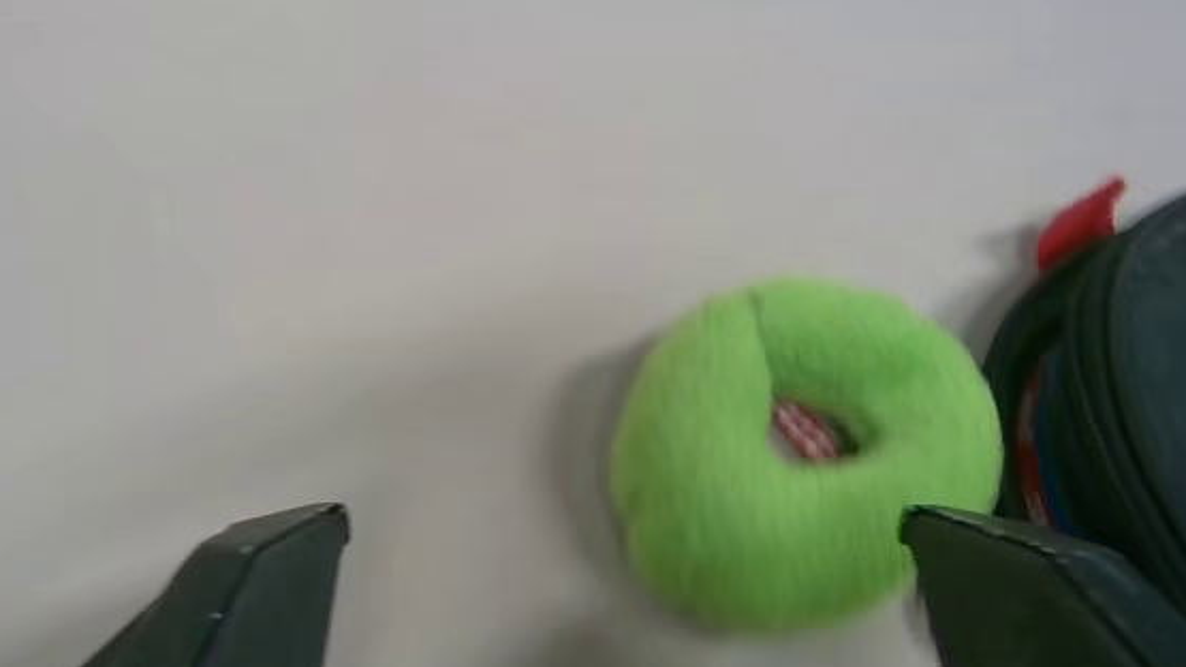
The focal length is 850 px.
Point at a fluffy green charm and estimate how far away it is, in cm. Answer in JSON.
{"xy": [746, 537], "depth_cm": 12.7}
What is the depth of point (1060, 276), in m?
0.19
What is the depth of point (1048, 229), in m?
0.20
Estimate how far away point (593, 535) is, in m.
0.15
